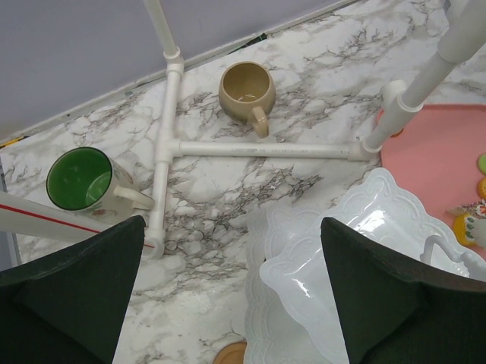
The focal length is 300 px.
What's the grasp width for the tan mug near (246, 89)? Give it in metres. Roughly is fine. About 0.10 metres.
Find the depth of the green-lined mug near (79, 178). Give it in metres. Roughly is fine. That's 0.48 metres.
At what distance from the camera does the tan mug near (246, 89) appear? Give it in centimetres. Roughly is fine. Looks like 55 centimetres.
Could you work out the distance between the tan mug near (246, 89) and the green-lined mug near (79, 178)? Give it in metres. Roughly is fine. It comes to 0.33 metres.
